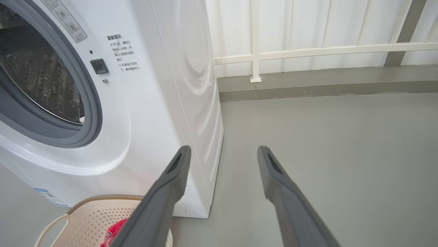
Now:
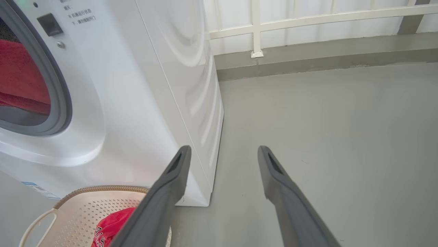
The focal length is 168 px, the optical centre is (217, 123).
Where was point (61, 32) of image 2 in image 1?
[107, 72]
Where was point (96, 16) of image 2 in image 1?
[140, 67]
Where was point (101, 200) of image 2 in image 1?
[110, 208]
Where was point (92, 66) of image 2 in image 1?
[129, 98]
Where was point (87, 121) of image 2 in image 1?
[112, 137]
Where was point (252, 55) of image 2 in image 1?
[251, 80]
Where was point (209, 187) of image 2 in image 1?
[209, 201]
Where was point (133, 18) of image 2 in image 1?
[164, 66]
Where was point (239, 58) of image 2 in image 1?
[239, 82]
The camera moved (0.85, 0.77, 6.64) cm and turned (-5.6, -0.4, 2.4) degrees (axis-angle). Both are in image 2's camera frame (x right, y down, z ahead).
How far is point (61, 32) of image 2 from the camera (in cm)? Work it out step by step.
Same point in image 1: (107, 72)
Lens distortion: too large to triangulate
Depth by eye ≈ 19.1 cm
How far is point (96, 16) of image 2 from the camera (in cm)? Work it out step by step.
Same point in image 1: (140, 67)
Lens distortion: too large to triangulate
Depth by eye ≈ 16.1 cm
